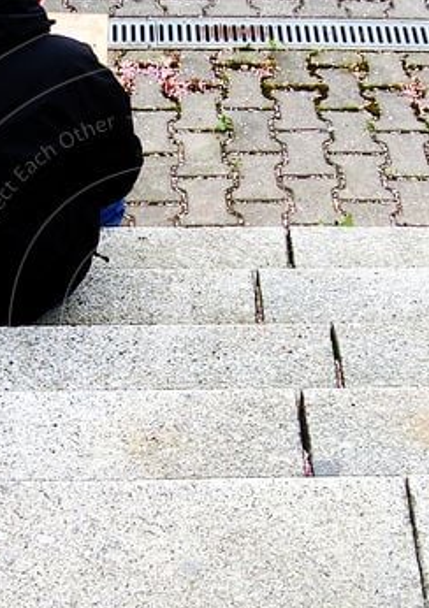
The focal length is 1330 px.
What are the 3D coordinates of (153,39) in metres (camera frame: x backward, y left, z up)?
(-6.27, 0.28, 1.23)

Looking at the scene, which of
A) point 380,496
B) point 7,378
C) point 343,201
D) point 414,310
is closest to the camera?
point 380,496

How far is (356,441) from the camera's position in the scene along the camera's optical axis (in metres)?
3.07

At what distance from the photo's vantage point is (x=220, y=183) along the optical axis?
18.4ft

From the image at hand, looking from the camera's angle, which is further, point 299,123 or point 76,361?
point 299,123

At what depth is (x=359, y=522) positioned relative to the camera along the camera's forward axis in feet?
8.80

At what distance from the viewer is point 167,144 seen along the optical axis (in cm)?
576

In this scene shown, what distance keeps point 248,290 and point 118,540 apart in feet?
6.02

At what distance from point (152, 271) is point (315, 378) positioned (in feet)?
3.61

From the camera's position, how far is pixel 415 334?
3.80 m

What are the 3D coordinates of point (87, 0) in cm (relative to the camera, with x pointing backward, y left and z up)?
(-643, 61, 144)

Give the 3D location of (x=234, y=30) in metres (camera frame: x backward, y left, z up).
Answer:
(-6.36, -0.09, 1.28)

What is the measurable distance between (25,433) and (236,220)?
257 centimetres

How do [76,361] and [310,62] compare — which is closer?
[76,361]

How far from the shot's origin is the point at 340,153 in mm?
5785

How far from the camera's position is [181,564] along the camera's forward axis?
2.57m

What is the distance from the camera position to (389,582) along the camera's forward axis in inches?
101

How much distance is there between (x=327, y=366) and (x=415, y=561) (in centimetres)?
103

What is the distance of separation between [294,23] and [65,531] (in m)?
4.24

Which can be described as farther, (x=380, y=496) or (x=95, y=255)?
(x=95, y=255)

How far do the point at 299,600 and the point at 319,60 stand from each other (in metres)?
4.08

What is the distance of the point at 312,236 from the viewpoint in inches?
197

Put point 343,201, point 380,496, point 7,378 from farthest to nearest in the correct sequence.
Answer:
point 343,201
point 7,378
point 380,496
